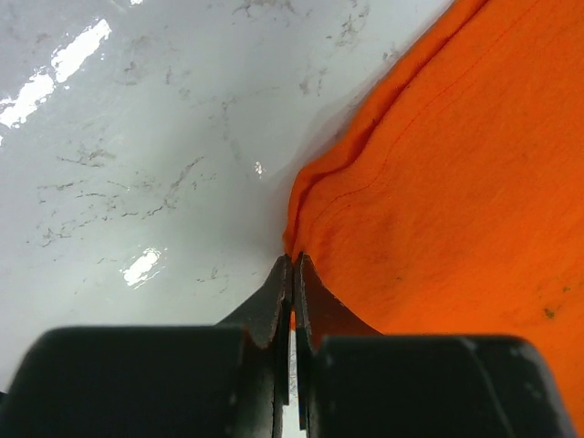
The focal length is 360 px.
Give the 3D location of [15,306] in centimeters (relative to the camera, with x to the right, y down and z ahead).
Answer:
(-10.5, 3.2, 13.2)

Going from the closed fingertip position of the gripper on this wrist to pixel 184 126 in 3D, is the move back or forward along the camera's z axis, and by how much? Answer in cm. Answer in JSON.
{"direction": "back", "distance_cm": 2.7}

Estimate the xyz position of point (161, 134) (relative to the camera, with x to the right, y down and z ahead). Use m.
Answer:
(-0.046, -0.029, 0.121)

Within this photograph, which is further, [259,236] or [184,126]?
[259,236]

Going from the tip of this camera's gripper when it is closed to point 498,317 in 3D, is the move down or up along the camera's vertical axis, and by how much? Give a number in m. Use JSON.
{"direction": "down", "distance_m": 0.043}

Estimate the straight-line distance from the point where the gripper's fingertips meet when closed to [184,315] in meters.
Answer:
0.053

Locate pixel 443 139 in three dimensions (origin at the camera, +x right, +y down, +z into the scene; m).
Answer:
(0.065, -0.036, 0.158)

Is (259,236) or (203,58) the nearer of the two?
(203,58)

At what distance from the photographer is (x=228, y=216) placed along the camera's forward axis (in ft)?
0.466

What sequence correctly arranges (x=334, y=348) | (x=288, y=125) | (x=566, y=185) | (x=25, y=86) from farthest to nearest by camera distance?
(x=566, y=185)
(x=288, y=125)
(x=25, y=86)
(x=334, y=348)

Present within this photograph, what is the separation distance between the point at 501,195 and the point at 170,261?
0.164 meters

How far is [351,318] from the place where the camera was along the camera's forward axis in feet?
0.279

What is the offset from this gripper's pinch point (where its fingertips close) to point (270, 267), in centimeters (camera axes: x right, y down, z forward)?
(-1.0, 0.2, 1.0)

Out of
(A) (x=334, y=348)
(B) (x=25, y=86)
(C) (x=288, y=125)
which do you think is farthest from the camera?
(C) (x=288, y=125)

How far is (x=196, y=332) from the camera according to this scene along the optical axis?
0.034m

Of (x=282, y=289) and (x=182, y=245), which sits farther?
(x=182, y=245)

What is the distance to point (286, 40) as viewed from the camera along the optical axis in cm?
12.0

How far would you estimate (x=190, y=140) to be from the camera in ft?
0.410

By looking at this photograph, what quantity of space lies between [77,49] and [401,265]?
0.162 meters

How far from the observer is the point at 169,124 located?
0.395ft

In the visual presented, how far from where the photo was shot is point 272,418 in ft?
0.219

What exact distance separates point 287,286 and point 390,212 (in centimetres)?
7.7

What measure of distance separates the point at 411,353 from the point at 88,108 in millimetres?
119

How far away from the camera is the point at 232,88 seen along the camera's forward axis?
0.399ft

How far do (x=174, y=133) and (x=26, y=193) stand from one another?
0.171 ft

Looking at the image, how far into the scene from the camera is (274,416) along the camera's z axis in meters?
0.067

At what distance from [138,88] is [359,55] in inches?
3.04
